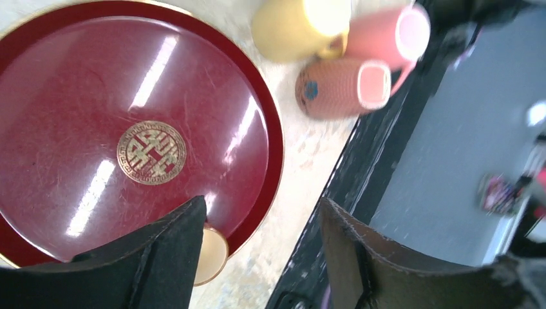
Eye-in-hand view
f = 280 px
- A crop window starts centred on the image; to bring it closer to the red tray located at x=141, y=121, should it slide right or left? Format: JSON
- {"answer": "left"}
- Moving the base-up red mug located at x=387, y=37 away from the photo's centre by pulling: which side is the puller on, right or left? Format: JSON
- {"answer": "right"}
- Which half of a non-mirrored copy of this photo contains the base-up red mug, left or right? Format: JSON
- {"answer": "right"}
